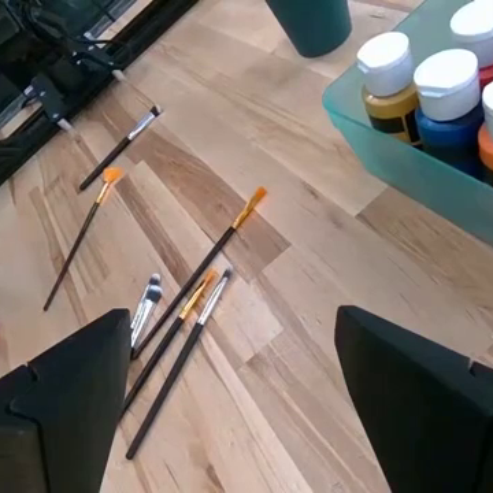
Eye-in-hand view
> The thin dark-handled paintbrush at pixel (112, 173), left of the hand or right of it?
Left.
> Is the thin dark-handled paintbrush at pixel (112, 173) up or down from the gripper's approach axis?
Down.
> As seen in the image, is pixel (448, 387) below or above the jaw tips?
Below.
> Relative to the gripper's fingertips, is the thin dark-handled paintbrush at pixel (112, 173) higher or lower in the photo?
Higher.
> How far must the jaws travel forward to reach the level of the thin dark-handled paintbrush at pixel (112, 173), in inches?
16.2 in.
